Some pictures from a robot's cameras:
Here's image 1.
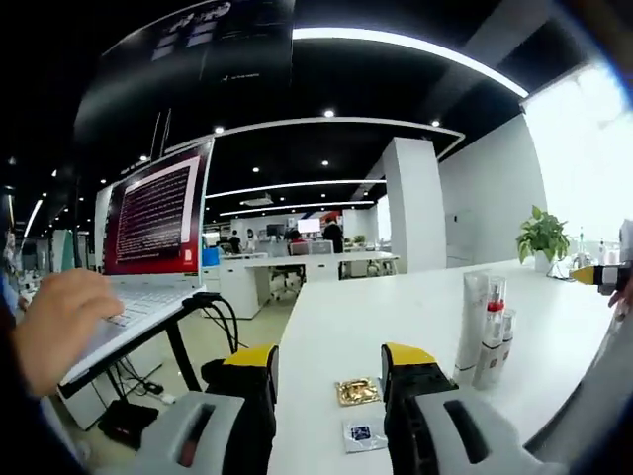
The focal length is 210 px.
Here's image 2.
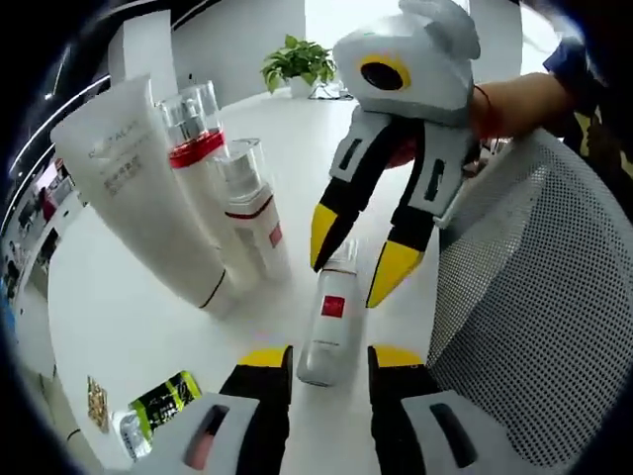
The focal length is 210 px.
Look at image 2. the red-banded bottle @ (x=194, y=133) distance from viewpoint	9.4 centimetres
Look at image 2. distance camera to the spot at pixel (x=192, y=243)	11.4 centimetres
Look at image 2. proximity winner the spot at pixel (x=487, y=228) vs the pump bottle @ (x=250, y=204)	the pump bottle @ (x=250, y=204)
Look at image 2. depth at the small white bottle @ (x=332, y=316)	13.1 centimetres
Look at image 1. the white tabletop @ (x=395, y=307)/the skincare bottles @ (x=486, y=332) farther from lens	the white tabletop
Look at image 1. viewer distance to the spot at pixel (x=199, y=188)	27.5 centimetres
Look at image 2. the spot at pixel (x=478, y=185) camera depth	18.9 centimetres
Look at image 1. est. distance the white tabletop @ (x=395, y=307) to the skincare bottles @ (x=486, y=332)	46.8 centimetres
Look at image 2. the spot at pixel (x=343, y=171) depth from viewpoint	13.7 centimetres
